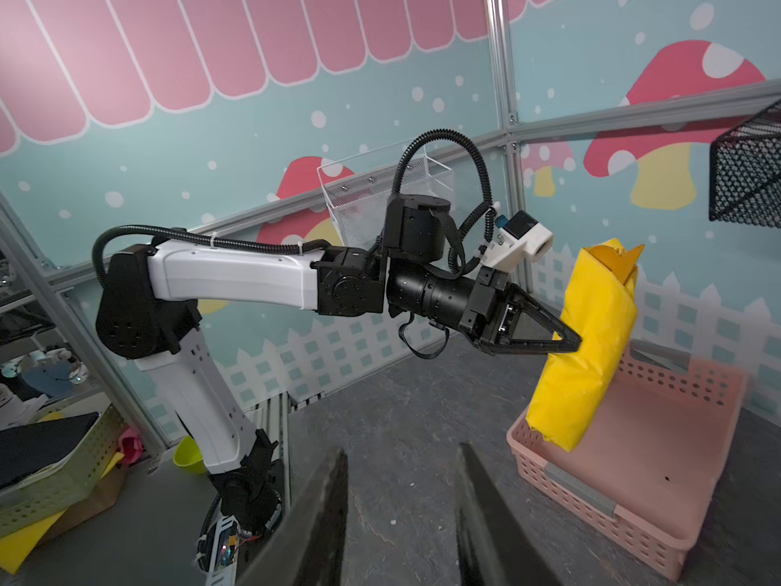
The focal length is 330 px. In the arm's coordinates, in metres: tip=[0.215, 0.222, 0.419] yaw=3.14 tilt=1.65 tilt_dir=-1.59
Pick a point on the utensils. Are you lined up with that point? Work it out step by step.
Utensils: at (620, 259)
Where the gripper would land, going straight down: below the picture
Offset right in the picture ≈ 0.211 m
Offset up in the picture ≈ 0.236 m
Picture right, in the arm's axes = (cos(yaw), sin(yaw)) = (cos(3.14), sin(3.14)) = (-1.000, 0.002)
Picture up, in the arm's axes = (-sin(yaw), cos(yaw)) = (-0.002, -1.000)
Move = offset right * picture right + offset up * picture up = 0.211 * (-1.000, 0.002) + 0.236 * (-0.002, -1.000) = (-0.211, -0.236) m
Goal = tip + move = (0.215, 0.222) + (-0.211, -0.236) = (0.004, -0.014) m
Distance to move = sqrt((-0.211)^2 + (-0.236)^2) = 0.317 m
Lined up (within 0.02 m)? 0.317 >= 0.02, so no
